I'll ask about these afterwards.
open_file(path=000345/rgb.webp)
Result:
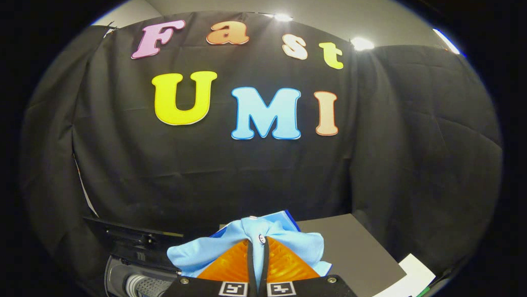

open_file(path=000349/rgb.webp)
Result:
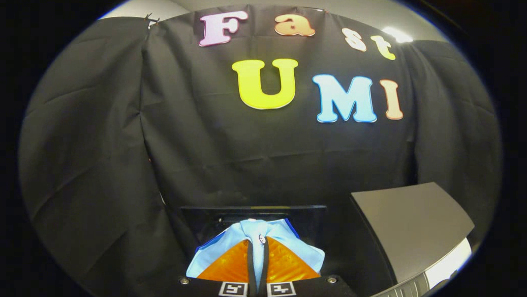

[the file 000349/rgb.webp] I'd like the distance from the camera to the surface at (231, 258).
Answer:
Approx. 85 mm.
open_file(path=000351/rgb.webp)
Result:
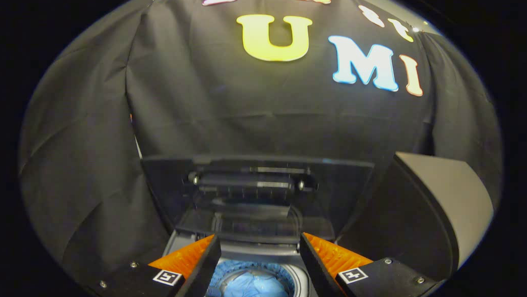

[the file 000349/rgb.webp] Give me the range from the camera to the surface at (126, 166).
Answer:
Approx. 524 mm.
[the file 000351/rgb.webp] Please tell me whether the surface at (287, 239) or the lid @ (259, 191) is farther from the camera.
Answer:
The surface at (287, 239).
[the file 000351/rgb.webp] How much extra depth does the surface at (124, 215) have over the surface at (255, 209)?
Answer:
Approx. 192 mm.
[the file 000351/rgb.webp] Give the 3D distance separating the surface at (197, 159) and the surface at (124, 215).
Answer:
Approx. 616 mm.
